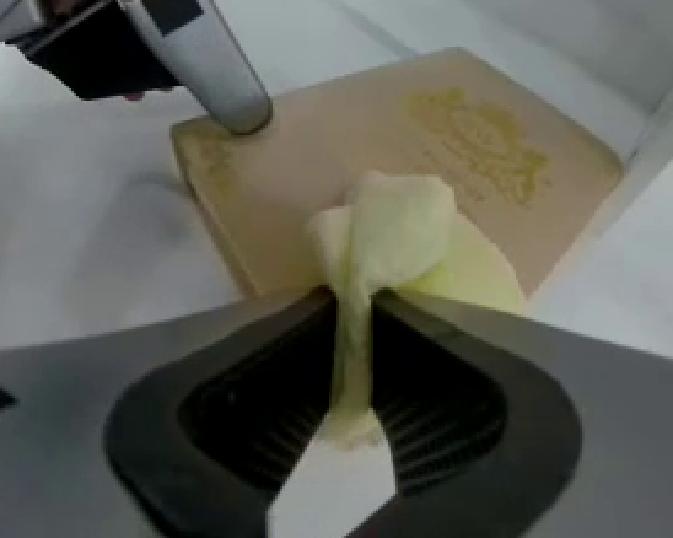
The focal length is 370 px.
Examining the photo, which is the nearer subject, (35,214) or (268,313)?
(268,313)

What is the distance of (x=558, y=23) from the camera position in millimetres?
317

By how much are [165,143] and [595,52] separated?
43.8 cm

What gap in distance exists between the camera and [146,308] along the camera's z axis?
6.44 inches

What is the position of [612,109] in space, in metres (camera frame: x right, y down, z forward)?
(0.275, -0.134, 0.287)

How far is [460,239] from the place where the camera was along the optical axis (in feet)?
0.392

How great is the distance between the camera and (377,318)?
0.111 metres

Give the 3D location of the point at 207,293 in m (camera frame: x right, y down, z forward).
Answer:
(-0.058, 0.013, 0.173)

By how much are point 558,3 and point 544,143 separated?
27.7cm

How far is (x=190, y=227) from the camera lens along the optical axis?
186mm

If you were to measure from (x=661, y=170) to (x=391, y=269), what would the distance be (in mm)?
183

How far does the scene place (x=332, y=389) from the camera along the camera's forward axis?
0.415ft

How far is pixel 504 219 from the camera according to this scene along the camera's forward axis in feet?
0.533

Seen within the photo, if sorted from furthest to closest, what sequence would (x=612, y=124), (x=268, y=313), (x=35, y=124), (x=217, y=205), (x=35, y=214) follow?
(x=612, y=124) → (x=35, y=124) → (x=35, y=214) → (x=217, y=205) → (x=268, y=313)

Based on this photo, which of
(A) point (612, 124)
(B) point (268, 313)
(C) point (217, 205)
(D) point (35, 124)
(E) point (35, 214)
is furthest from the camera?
(A) point (612, 124)

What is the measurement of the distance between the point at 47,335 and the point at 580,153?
29.2cm

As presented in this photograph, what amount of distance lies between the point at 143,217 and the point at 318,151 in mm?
97

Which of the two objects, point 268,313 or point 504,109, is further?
point 504,109

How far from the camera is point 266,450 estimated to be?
3.76 inches

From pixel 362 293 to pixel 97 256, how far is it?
0.132 m

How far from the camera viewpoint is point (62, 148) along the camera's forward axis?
7.39 inches

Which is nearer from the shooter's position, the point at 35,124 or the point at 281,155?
the point at 281,155

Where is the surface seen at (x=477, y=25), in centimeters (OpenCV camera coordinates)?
(16.3, -26.1, 33.3)
